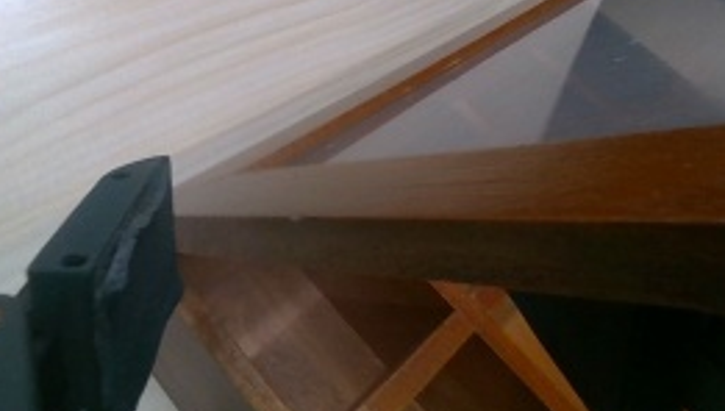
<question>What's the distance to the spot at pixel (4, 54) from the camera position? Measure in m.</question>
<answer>0.221 meters</answer>
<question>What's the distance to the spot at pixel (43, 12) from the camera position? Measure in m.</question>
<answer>0.239 meters</answer>
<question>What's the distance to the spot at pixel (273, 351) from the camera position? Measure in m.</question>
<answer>0.200 meters</answer>
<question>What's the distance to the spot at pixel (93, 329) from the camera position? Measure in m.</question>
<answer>0.068 meters</answer>
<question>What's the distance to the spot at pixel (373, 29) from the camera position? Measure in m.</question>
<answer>0.319 meters</answer>
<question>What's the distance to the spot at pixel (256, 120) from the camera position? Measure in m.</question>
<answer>0.253 meters</answer>
